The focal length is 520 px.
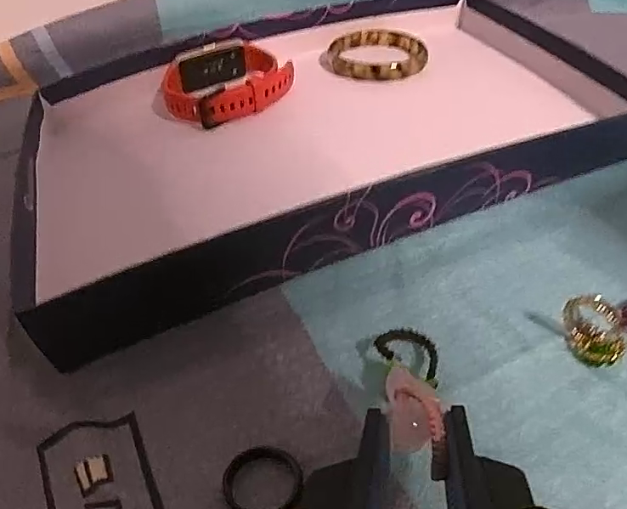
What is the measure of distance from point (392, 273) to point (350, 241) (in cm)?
1.9

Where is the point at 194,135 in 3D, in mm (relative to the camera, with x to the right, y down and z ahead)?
(-63, -61, 261)

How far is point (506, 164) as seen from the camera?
19.3 centimetres

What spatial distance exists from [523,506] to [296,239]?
116mm

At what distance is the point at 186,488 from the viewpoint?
0.135 metres

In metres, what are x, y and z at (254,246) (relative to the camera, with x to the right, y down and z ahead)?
(-0.019, -0.003, 0.168)

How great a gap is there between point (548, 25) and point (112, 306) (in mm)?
378

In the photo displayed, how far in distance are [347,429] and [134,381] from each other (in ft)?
0.236

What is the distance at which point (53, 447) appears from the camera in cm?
14.6

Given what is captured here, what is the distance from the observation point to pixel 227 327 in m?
0.175

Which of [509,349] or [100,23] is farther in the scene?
[100,23]

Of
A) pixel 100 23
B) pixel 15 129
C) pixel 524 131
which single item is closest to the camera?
pixel 524 131

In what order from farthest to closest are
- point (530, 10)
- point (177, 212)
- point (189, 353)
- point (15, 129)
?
point (530, 10) > point (15, 129) > point (177, 212) > point (189, 353)

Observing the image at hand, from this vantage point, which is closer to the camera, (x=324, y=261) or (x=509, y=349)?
(x=509, y=349)

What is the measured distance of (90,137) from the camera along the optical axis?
268 millimetres

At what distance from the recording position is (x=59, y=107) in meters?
0.279

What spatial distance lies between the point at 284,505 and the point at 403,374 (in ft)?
0.156

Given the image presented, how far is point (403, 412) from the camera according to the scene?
0.124 meters

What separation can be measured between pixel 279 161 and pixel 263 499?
0.154m

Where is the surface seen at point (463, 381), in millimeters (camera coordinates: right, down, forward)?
(45, 39, 152)

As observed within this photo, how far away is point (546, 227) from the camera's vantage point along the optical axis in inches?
7.78

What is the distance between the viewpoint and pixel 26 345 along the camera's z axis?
6.88 inches
